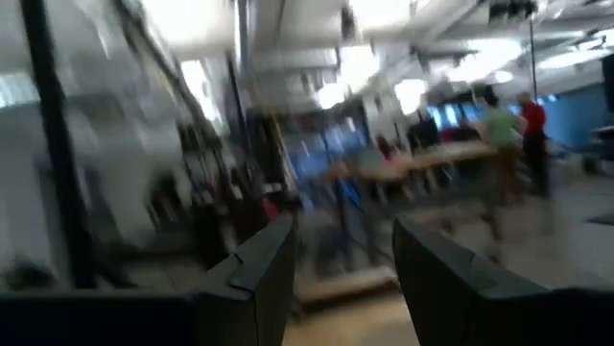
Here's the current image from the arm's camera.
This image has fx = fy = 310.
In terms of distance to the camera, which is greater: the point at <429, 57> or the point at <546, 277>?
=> Comparing the point at <546, 277> and the point at <429, 57>, the more distant object is the point at <429, 57>.
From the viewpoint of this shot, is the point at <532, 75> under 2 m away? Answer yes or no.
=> no
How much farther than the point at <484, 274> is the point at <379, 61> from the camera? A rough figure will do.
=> The additional distance from the camera to the point at <379, 61>, beyond the point at <484, 274>, is 4.8 m.
